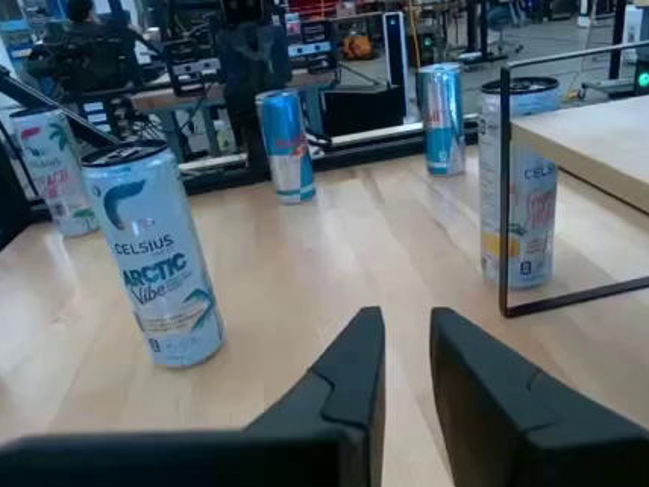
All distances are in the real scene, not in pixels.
distance from pixel (287, 219) to pixel (103, 361): 268 mm.
camera range to pixel (287, 219): 591 mm.
pixel (99, 310) camera range: 462 mm.
pixel (103, 361) range from camera: 385 mm.
pixel (334, 366) distance from lens: 76 mm.
